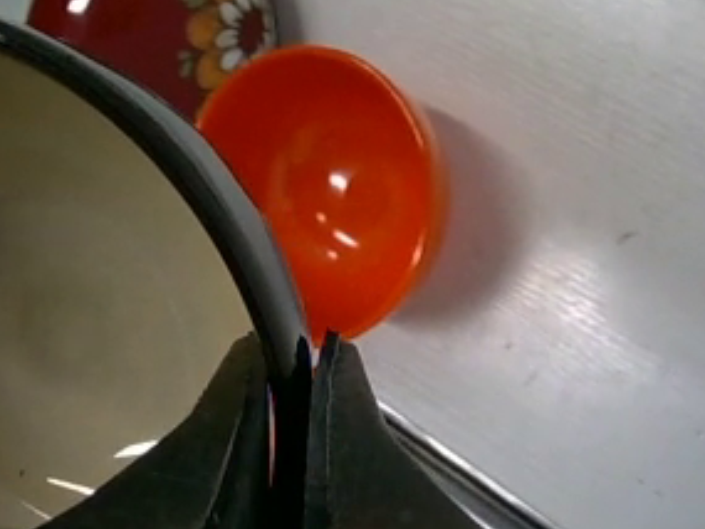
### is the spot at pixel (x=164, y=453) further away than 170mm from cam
No.

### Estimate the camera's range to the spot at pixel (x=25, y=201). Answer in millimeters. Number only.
160

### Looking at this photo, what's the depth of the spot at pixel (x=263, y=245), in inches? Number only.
5

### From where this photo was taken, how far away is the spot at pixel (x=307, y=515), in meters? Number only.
0.08

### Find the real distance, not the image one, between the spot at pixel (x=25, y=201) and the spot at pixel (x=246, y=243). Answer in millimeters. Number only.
56

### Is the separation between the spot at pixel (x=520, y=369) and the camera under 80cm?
Yes.

